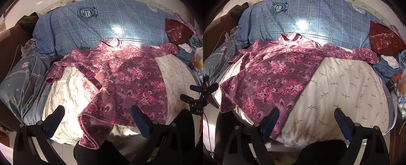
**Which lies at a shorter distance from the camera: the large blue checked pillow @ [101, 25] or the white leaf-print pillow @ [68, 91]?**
The white leaf-print pillow

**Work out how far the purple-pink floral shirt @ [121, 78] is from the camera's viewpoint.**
24.7cm

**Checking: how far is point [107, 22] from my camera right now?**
43.0cm

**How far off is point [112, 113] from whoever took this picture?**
18.3cm

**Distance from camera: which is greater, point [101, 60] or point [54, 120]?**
Point [101, 60]

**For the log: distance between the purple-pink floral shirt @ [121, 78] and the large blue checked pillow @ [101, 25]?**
44.0cm

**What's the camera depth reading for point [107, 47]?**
45.8cm

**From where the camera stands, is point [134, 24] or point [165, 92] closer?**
Point [165, 92]

